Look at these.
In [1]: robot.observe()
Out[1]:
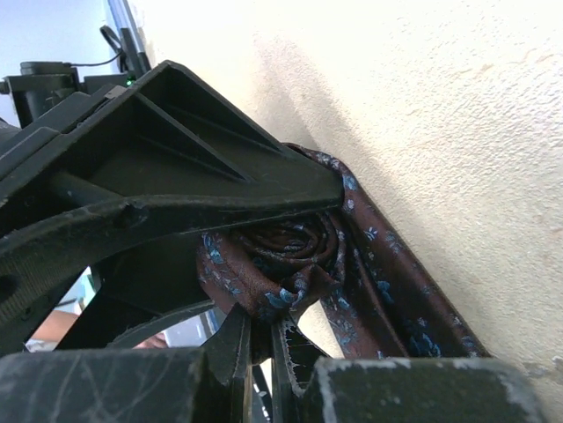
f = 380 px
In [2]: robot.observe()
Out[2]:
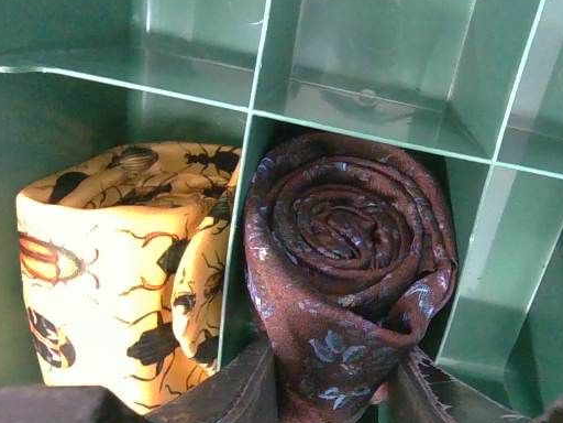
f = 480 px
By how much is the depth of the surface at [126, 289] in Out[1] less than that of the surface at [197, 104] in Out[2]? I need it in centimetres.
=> 2.8 cm
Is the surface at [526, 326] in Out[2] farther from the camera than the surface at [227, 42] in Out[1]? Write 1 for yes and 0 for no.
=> 0
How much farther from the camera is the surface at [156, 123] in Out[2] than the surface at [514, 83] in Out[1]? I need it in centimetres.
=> 10.2 cm
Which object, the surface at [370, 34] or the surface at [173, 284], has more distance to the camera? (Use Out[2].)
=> the surface at [370, 34]
